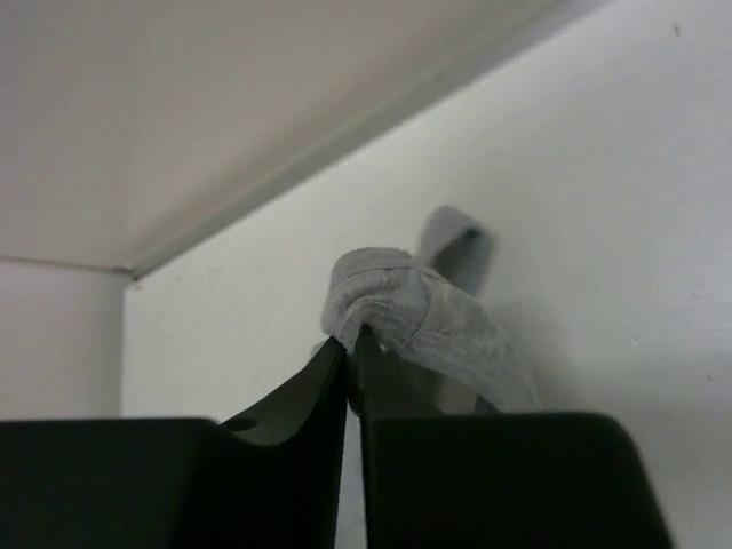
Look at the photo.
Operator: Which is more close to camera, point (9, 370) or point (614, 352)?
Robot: point (614, 352)
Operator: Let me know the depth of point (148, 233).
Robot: 24.0 inches
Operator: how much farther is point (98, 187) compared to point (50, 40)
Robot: 7.6 inches
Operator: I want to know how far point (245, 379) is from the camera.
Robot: 17.8 inches
